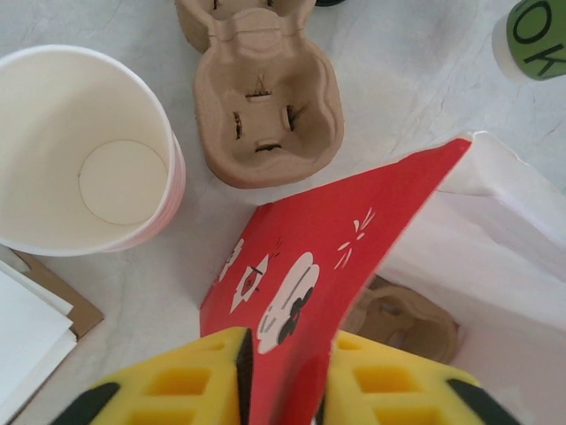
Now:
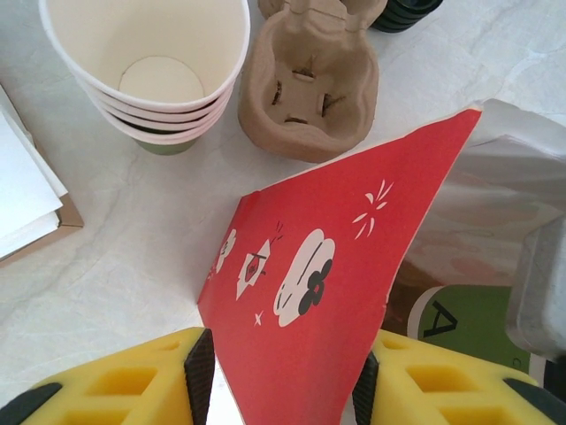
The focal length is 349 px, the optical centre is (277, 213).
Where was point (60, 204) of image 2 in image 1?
[70, 322]
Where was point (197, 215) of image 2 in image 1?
[205, 267]
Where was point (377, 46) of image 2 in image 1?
[326, 25]
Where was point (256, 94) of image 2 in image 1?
[213, 146]
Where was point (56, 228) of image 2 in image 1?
[76, 343]
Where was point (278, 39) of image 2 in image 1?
[217, 76]
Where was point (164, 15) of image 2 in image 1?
[89, 117]
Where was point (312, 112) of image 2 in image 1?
[280, 130]
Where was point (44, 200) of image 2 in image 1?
[54, 323]
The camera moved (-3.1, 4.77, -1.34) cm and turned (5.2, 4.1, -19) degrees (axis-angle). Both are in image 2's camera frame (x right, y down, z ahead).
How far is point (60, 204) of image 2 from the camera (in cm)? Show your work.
In image 1: (70, 322)
Lens distortion: small
With the camera's turn undone = (70, 322) rotated by (-5.2, -4.1, 19) degrees = (-3, 279)
Disparity in y = 279 - 204 = 75 px
Pixels from centre = 279 - 213 = 66 px
Depth = (focal length * move down - pixels from centre * move ahead) / disparity = (349 * 4.77 - 66 * (-1.34)) / 75 = (1664.73 - (-88.44)) / 75 = 1753.17 / 75 = 23.4 cm
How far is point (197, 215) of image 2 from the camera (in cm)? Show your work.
In image 1: (205, 267)
Lens distortion: small
With the camera's turn undone = (205, 267) rotated by (-5.2, -4.1, 19) degrees = (158, 269)
Disparity in y = 269 - 215 = 54 px
Pixels from centre = 269 - 213 = 56 px
Depth = (focal length * move down - pixels from centre * move ahead) / disparity = (349 * 4.77 - 56 * (-1.34)) / 54 = (1664.73 - (-75.04)) / 54 = 1739.77 / 54 = 32.2 cm
